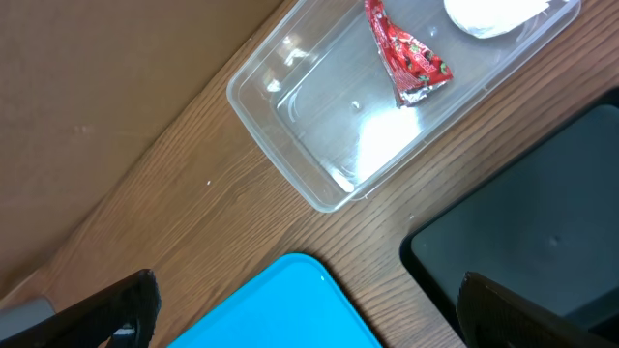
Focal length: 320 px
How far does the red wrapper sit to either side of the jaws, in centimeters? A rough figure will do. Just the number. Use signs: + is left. -12
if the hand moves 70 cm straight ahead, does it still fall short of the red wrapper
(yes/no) No.
